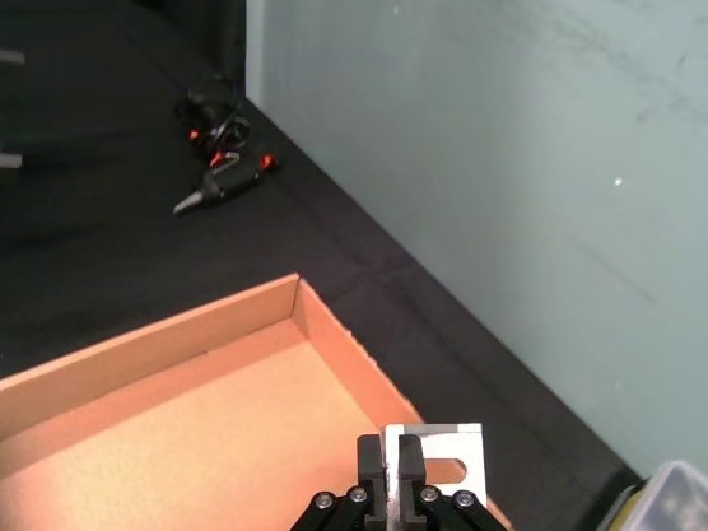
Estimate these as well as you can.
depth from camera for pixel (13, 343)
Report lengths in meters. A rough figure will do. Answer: ~0.30m
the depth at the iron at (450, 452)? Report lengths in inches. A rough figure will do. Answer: ~6in
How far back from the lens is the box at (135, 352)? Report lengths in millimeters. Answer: ~282mm
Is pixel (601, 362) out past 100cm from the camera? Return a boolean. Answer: false
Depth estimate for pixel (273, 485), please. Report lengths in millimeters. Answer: ~272mm
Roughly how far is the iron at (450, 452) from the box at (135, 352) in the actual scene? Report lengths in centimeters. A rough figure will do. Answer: ~20cm
